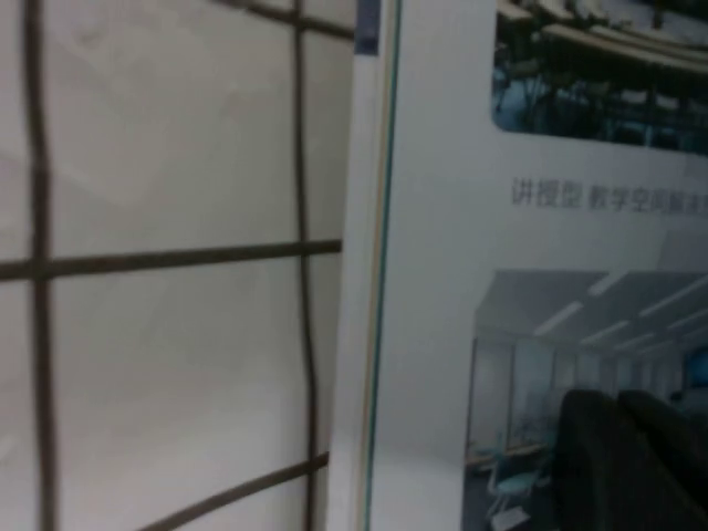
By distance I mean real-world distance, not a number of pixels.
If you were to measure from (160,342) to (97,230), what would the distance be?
0.081ft

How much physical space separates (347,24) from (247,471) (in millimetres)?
114

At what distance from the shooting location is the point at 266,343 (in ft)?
0.498

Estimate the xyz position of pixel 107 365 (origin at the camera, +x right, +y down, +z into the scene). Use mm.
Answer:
(-44, 17, 122)

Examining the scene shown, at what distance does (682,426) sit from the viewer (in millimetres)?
96

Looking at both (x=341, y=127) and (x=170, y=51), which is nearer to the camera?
(x=170, y=51)

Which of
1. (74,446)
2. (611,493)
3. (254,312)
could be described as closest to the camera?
(611,493)

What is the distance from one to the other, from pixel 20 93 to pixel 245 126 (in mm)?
47

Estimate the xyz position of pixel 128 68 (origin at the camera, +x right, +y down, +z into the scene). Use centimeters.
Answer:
(-4.1, -3.8, 12.5)

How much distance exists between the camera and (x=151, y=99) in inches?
5.06

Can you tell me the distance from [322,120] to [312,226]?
0.027m

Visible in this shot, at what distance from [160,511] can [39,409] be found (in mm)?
33

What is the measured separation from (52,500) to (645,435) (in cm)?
9.5

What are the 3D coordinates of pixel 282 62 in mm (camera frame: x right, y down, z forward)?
(-16, -49, 155)

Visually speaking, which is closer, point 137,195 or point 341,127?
point 137,195

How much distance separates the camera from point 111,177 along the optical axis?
0.122 meters

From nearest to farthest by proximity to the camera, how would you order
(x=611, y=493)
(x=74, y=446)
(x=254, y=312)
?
(x=611, y=493) → (x=74, y=446) → (x=254, y=312)

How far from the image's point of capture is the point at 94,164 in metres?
0.120

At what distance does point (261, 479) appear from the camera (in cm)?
15.1

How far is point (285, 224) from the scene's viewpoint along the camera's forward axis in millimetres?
156

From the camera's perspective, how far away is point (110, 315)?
0.401ft

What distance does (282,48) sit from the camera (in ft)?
0.510

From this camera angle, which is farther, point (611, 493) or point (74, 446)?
point (74, 446)
